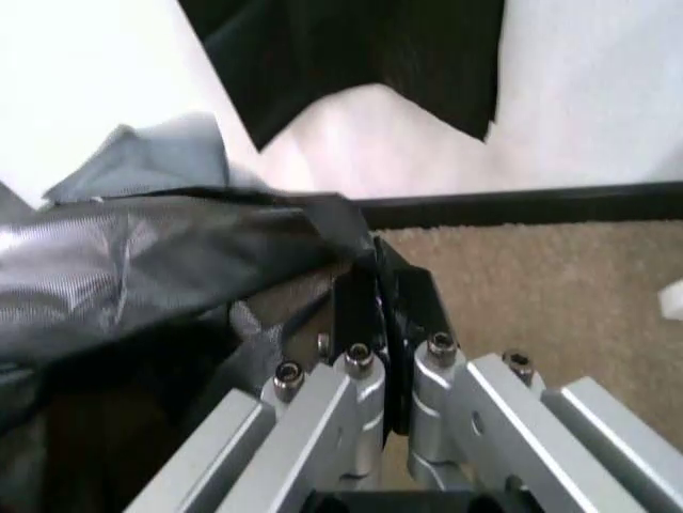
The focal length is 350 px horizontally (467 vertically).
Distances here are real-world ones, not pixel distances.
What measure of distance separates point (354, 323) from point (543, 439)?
5.3 cm

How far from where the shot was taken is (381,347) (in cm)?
9.5

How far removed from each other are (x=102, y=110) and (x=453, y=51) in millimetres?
501

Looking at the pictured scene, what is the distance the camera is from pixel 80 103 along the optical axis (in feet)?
1.684

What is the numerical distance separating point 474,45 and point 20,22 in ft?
1.778

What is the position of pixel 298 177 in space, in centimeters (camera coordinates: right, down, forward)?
(-6.0, -9.5, 53.3)

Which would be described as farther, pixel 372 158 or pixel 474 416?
pixel 372 158

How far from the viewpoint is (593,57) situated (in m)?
0.340

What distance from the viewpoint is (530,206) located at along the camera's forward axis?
1.598ft

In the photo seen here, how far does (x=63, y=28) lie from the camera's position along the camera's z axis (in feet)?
1.406

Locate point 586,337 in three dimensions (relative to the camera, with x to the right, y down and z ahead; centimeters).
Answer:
(31.1, 7.1, 42.7)

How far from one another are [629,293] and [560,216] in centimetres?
10.8

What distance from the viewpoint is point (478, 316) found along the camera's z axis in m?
0.475

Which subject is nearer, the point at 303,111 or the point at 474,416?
the point at 474,416

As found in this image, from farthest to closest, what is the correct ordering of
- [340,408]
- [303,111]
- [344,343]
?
[303,111], [344,343], [340,408]

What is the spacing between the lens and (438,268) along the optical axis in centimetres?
52.0

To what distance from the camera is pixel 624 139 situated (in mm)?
395
